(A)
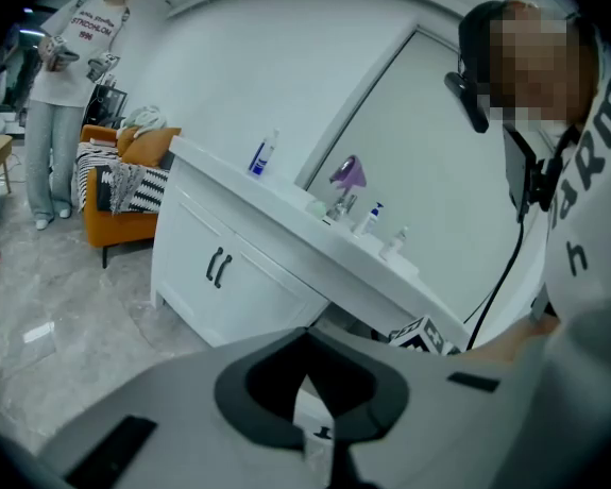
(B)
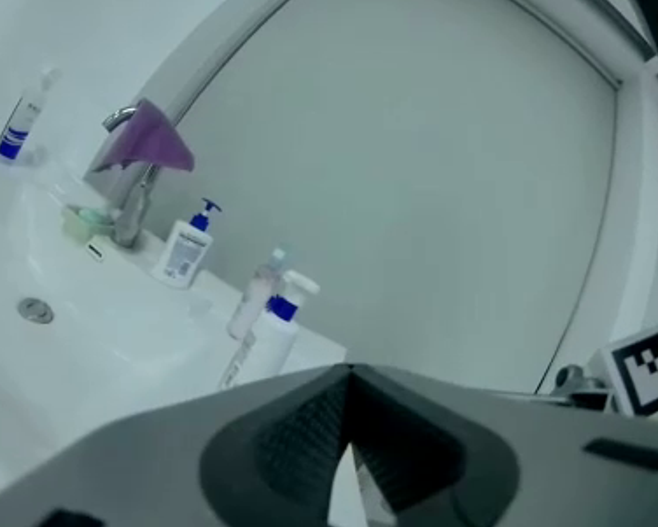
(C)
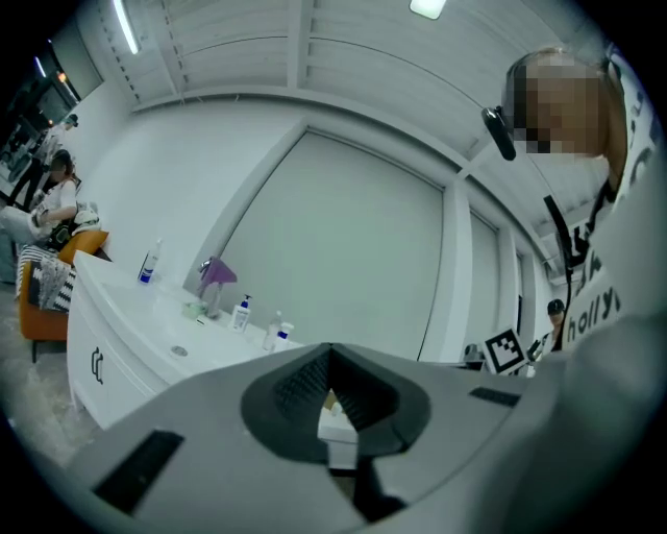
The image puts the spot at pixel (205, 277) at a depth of 52.0 cm.
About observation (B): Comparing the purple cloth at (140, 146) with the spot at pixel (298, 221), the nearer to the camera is the purple cloth at (140, 146).
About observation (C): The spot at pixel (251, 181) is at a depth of 93.5 cm.
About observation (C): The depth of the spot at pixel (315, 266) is 99.0 cm.
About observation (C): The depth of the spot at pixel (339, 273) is 100.4 cm.
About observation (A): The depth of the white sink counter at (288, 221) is 31.1 cm.
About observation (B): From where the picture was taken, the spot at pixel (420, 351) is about 74.2 cm away.
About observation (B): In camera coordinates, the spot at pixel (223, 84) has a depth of 72.2 cm.
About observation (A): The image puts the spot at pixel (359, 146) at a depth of 83.0 cm.
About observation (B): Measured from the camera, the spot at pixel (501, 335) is 74.5 cm away.
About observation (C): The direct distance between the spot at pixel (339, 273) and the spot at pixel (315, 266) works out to 16.0 cm.
